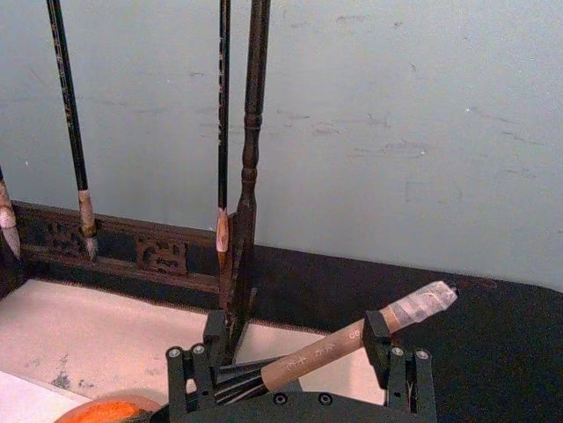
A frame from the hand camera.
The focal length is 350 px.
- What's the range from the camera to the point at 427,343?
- ~33.5 centimetres
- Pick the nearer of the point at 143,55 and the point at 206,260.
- the point at 206,260
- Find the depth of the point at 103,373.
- ~28.1 centimetres
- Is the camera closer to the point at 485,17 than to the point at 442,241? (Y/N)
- Y
